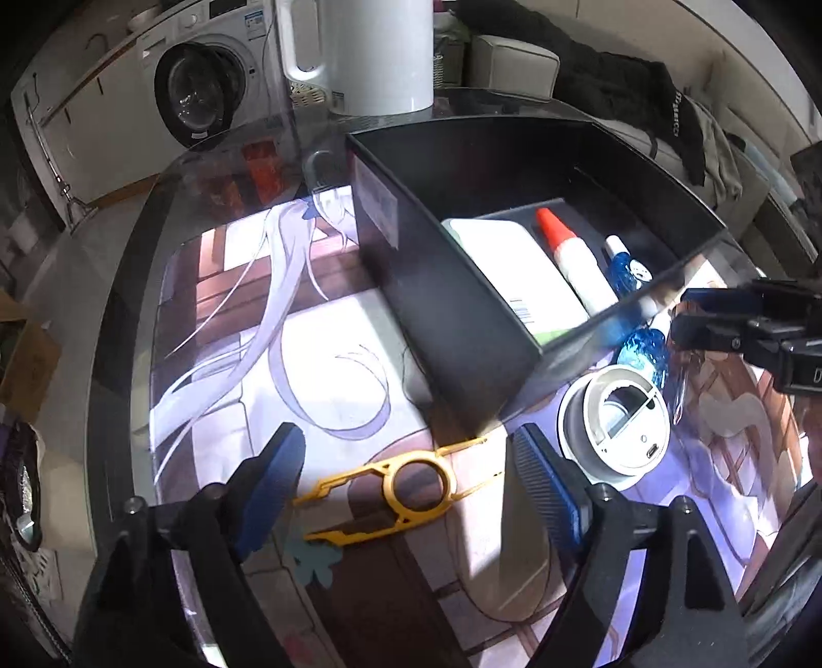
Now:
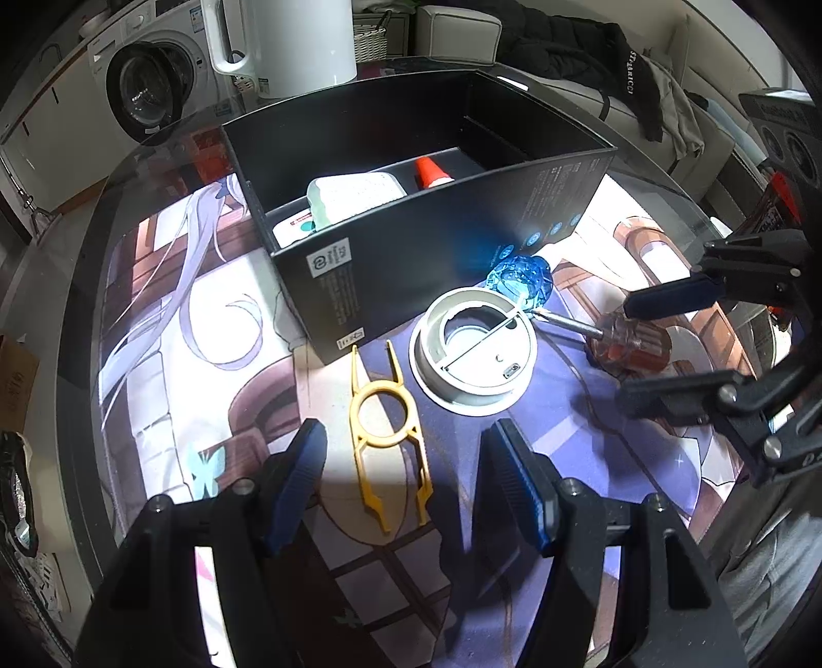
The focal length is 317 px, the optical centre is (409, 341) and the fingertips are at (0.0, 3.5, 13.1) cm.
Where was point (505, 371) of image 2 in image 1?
[648, 451]
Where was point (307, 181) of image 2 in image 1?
[438, 219]
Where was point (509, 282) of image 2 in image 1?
[637, 356]
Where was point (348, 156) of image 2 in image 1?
[467, 194]
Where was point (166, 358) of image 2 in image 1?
[250, 411]
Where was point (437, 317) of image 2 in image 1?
[595, 397]
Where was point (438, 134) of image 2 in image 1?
[547, 182]
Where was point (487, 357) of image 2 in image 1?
[634, 437]
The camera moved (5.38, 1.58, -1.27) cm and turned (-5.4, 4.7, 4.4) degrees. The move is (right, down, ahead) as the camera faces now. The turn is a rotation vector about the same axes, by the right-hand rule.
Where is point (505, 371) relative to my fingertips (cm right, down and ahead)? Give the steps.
In image 1: (648, 451)
Lens distortion: too large to triangulate
Estimated depth ≈ 12.1 cm
Right of the camera = (x − centre x) × depth ÷ focal length = (505 − 409) × 12.1 ÷ 317 = 3.7 cm
Down from the camera = (y − centre y) × depth ÷ focal length = (371 − 341) × 12.1 ÷ 317 = 1.1 cm
From the fingertips = (right, down, depth) − fingertips = (3.7, 1.1, 12.1) − (0.0, 3.5, 13.1) = (3.7, -2.4, -1.0) cm
Between the fingers? no
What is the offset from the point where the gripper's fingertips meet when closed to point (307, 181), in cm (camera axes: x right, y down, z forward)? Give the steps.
In image 1: (438, 219)
Lens distortion: too large to triangulate
Estimated depth ≈ 17.3 cm
Right of the camera ≈ -6.4 cm
Down from the camera ≈ -10.0 cm
From the fingertips = (right, down, depth) − fingertips = (-6.4, -10.0, 17.3) − (0.0, 3.5, 13.1) = (-6.4, -13.5, 4.2) cm
Between the fingers? no
